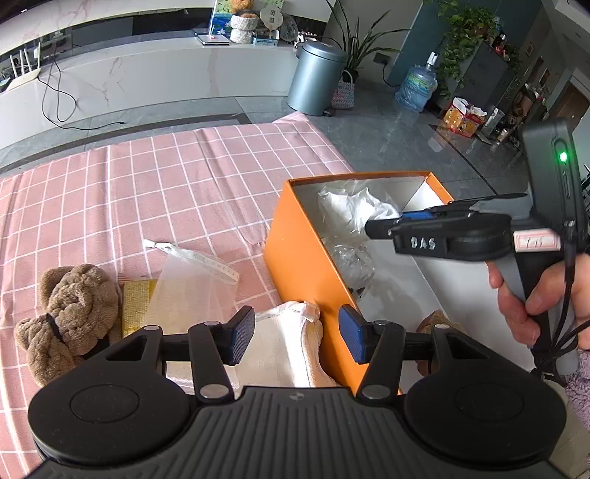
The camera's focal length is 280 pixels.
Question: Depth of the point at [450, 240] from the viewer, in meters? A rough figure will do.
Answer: 0.15 meters

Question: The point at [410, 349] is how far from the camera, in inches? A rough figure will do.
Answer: 3 inches

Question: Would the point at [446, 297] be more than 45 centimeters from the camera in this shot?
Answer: no

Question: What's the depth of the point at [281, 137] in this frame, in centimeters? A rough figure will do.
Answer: 46 centimeters

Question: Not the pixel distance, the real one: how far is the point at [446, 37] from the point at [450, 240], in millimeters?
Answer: 2635 millimeters

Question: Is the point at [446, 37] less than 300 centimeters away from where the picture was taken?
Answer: yes

